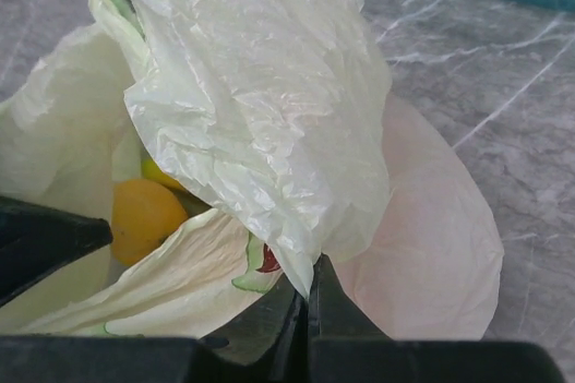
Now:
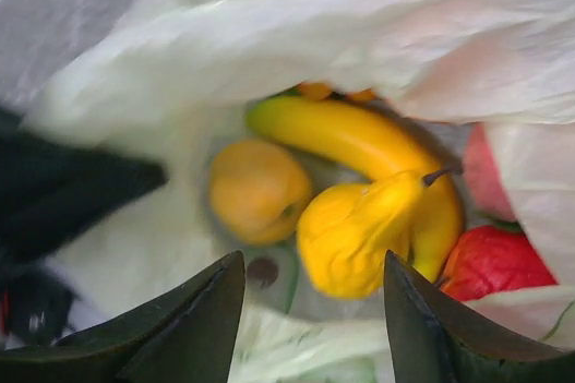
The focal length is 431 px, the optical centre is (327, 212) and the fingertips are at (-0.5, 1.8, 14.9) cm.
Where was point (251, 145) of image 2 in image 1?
[145, 183]
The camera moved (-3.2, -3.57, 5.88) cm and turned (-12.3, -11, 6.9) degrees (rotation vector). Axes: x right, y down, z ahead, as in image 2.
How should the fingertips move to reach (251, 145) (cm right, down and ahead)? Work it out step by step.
In image 1: (145, 183)
Lens distortion: small
Without the rotation = (145, 183) rotated by (12.3, 11, -6.9) degrees = (225, 109)
Shift in y = 109 − 145 = -36 px
Pixels from centre = 109 − 212 = -103 px
Depth = (focal length × move down − pixels from centre × move ahead) ÷ shift = (431 × (-3.57) − (-103) × 5.88) ÷ (-36) = (-1538.67 − (-605.64)) ÷ (-36) = -933.03 ÷ (-36) = 25.9 cm
Right of the camera = (x − centre x) × depth ÷ focal length = (251 − 327) × 25.9 ÷ 431 = -4.6 cm
Down from the camera = (y − centre y) × depth ÷ focal length = (145 − 212) × 25.9 ÷ 431 = -4.0 cm
From the fingertips = (right, down, depth) − fingertips = (-4.6, -4.0, 25.9) − (-0.5, 1.8, 14.9) = (-4.1, -5.8, 11.0) cm
If I closed now, would that point be between the fingertips? no
